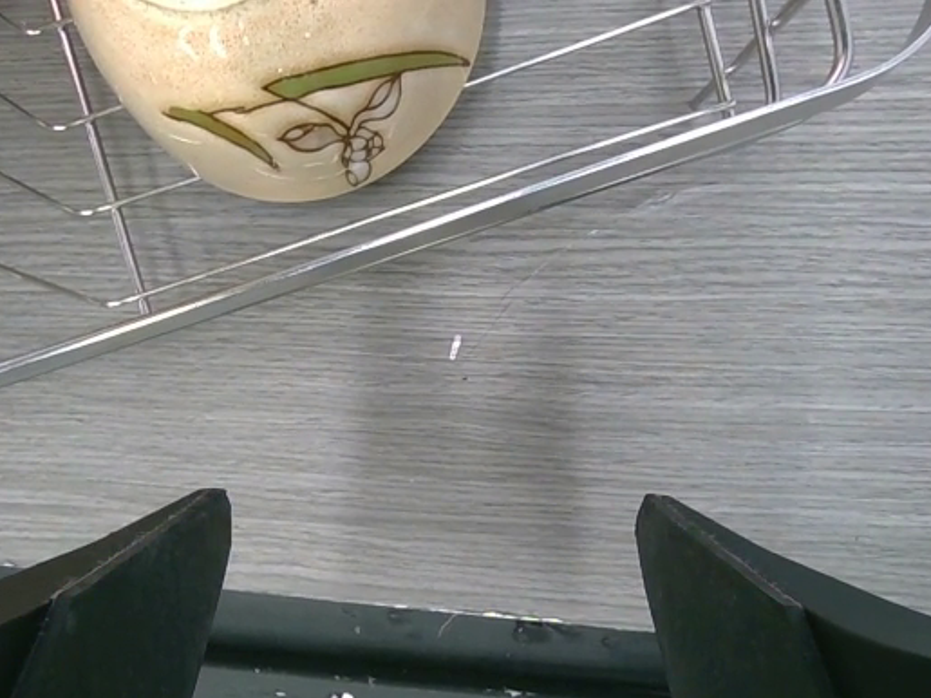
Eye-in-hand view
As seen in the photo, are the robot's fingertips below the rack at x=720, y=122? Yes.
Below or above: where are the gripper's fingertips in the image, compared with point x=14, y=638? The gripper's fingertips appear above point x=14, y=638 in the image.
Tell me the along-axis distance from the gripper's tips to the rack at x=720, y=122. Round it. Looks like 0.14 metres.
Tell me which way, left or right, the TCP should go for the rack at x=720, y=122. My answer: right.
